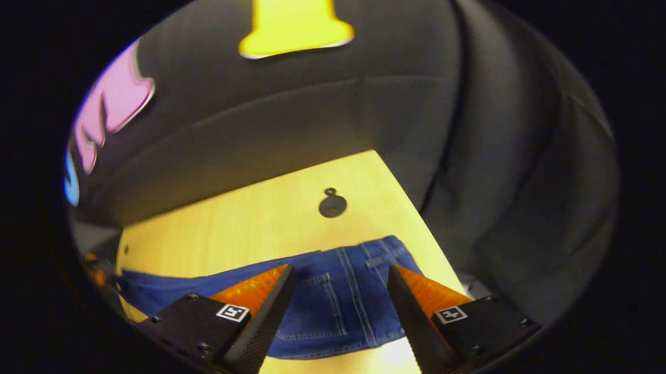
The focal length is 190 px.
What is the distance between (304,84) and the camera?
0.247 m

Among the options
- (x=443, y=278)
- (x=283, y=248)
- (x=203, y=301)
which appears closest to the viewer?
(x=203, y=301)

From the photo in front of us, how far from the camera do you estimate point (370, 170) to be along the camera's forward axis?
416mm

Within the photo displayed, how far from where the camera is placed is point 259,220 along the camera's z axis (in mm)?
354

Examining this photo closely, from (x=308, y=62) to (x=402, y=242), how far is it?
0.345m

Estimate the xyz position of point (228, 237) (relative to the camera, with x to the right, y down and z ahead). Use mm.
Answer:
(-219, 116, 331)

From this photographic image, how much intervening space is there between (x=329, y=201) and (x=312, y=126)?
0.165 m

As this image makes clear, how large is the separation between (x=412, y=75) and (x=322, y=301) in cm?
45.4

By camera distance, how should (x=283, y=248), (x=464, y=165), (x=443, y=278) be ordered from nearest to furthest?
(x=443, y=278) < (x=283, y=248) < (x=464, y=165)

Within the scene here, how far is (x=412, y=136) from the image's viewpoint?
40.9 cm

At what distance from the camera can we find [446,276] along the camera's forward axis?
0.217 metres

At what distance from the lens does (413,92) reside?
0.994 ft

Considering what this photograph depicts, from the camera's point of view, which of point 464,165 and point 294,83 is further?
point 464,165

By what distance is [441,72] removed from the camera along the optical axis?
26.2cm

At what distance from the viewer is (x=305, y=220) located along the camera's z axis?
1.119 ft

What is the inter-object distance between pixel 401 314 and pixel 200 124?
0.374 metres

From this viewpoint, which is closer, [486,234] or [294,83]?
[294,83]

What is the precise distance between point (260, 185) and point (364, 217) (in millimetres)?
259

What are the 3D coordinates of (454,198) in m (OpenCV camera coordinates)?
(0.386, 0.038, 0.506)

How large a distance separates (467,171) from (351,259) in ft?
1.351

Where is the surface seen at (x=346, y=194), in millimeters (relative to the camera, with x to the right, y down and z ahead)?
(28, 17, 375)

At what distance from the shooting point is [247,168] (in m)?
0.370

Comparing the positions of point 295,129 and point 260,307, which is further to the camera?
point 295,129
